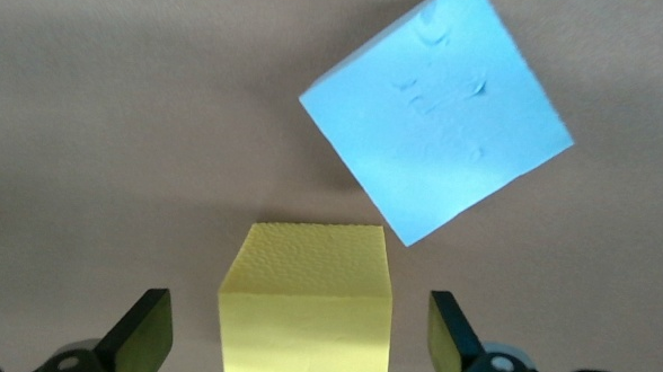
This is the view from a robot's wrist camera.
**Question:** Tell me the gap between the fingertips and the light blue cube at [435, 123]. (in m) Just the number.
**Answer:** 0.089

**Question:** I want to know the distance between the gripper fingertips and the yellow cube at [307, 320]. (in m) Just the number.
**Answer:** 0.016

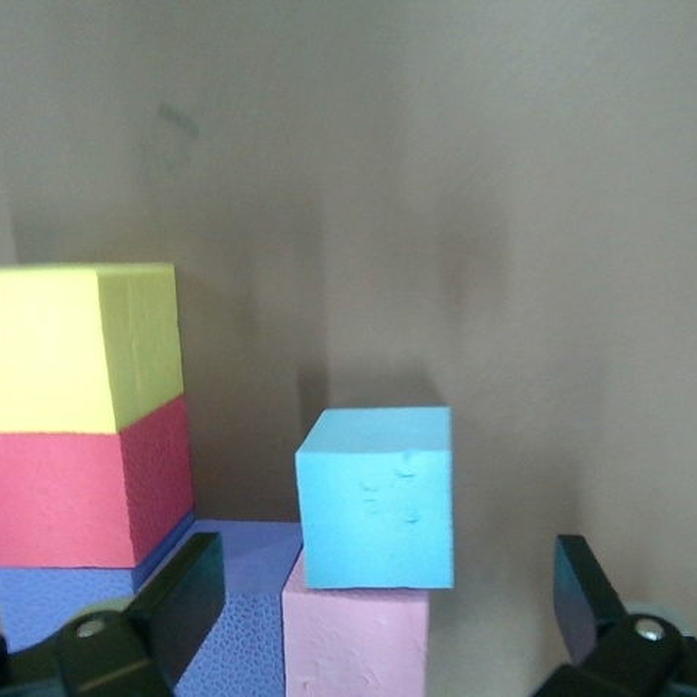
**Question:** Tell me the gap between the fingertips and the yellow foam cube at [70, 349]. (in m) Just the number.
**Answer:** 0.143

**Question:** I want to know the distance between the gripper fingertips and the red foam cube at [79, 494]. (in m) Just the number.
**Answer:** 0.135

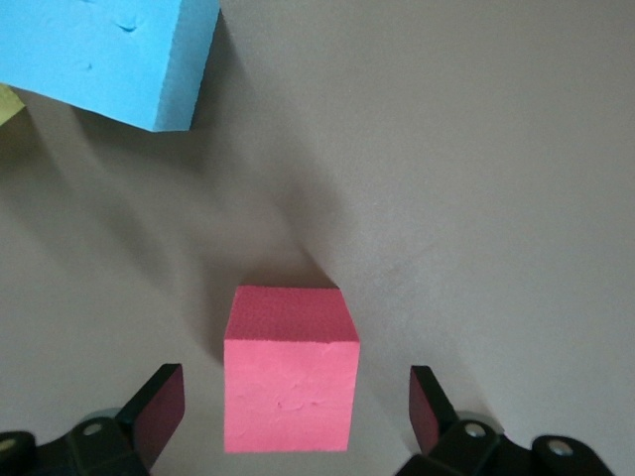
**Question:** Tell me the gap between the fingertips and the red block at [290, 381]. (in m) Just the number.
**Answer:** 0.010

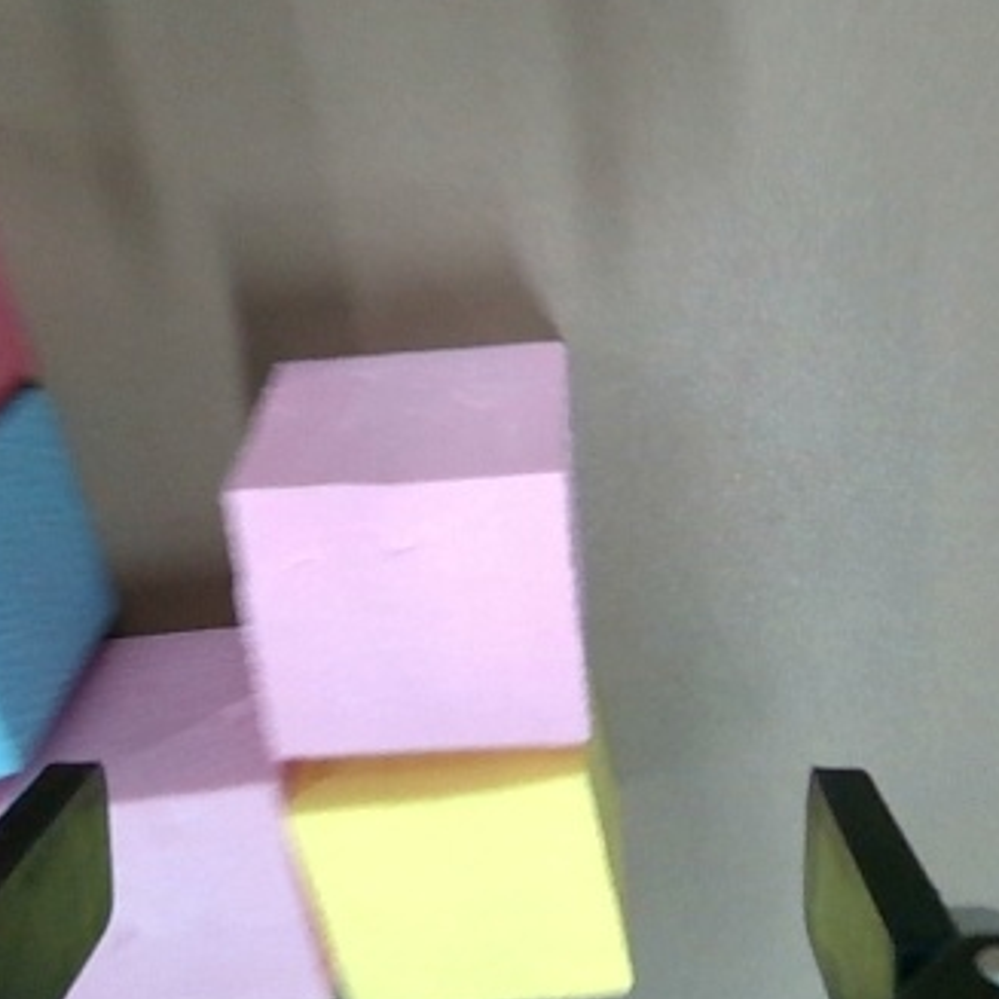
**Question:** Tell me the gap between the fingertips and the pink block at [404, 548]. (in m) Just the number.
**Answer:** 0.051

